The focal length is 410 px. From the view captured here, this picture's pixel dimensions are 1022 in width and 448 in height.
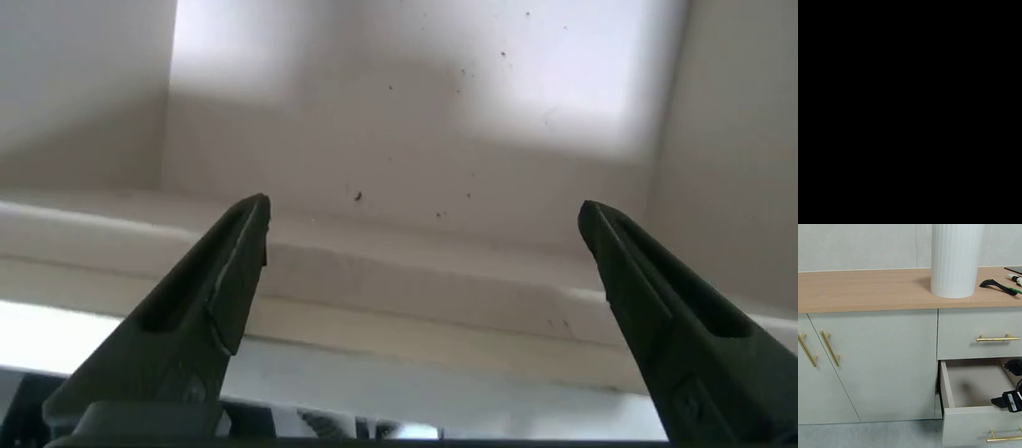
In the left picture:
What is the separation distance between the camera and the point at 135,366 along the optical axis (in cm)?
7.6

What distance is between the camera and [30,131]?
0.617 ft

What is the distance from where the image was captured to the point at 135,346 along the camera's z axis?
0.252ft
